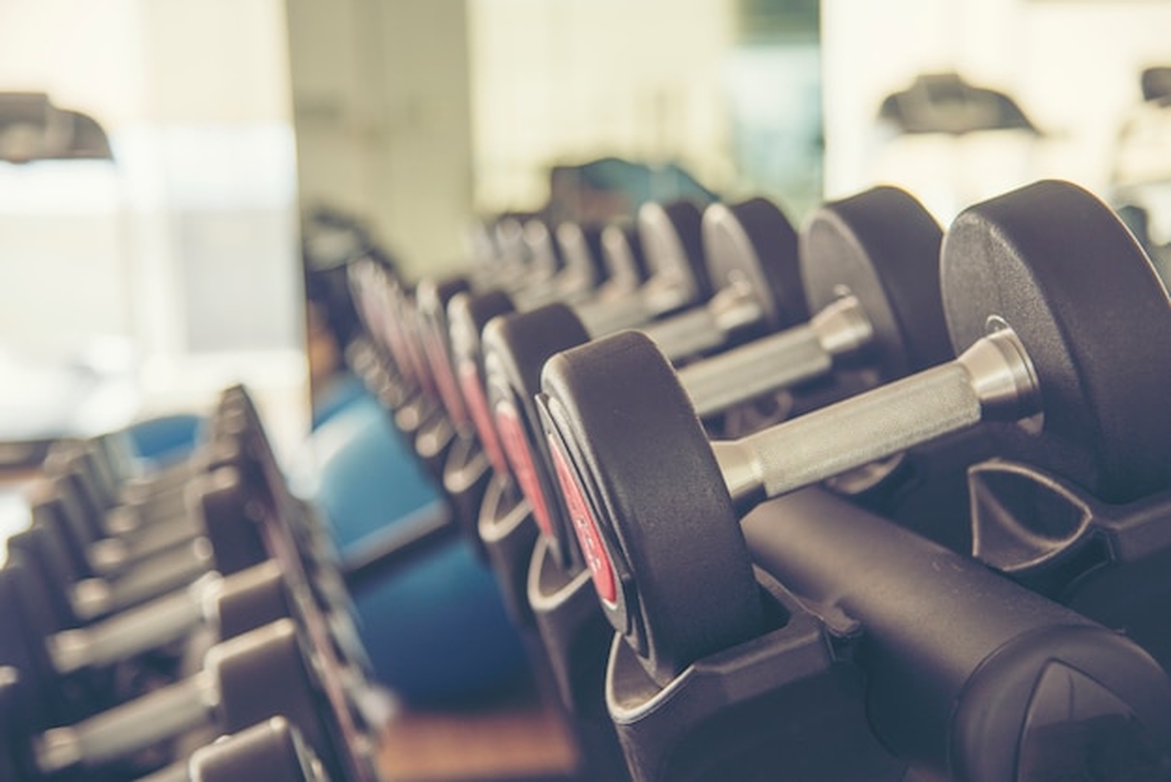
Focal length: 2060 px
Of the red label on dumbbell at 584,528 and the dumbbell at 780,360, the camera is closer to the red label on dumbbell.
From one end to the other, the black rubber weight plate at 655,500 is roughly 14.2cm.
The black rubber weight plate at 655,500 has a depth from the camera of 87.9cm.
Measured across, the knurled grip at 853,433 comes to 3.1cm.
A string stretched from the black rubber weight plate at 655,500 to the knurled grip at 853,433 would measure 16.3cm.
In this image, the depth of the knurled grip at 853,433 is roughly 100.4cm.
